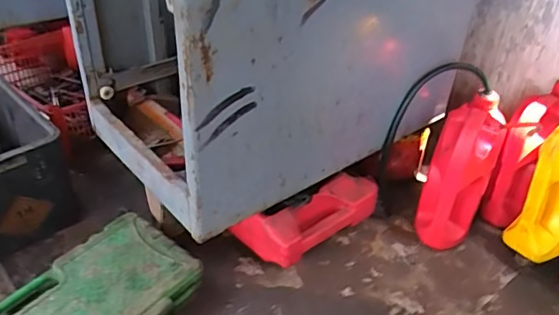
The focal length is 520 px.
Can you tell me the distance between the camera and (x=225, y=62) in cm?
66.3

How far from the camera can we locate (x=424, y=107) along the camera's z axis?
1066mm

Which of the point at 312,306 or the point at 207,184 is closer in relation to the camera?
the point at 207,184

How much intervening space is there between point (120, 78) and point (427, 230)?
0.683 meters

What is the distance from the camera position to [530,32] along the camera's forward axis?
3.503 ft

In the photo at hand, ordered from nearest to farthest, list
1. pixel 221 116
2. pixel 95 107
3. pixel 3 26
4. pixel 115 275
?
pixel 221 116 → pixel 115 275 → pixel 95 107 → pixel 3 26

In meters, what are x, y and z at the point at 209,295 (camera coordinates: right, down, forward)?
(-0.129, 0.254, 0.954)

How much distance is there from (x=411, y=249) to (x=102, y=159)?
2.366 feet

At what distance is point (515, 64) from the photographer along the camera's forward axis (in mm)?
1126

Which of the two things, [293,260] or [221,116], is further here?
[293,260]

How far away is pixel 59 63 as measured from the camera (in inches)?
59.40

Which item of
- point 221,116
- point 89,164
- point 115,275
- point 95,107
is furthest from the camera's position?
point 89,164

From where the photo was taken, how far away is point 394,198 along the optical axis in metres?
1.173

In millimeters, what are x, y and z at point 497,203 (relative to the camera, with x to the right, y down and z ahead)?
(457, 96, 1088)

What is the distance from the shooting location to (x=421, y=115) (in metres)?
1.078

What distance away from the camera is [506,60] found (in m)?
1.135

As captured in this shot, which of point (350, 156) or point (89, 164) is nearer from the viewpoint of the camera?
point (350, 156)

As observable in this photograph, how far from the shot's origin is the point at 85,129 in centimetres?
122.4

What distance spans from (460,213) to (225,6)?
0.651 m

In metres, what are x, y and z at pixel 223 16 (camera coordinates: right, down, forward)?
(-0.066, -0.169, 0.619)

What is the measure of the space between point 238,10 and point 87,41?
17.18 inches

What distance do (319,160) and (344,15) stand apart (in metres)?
0.253

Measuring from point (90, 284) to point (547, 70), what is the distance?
0.974 m
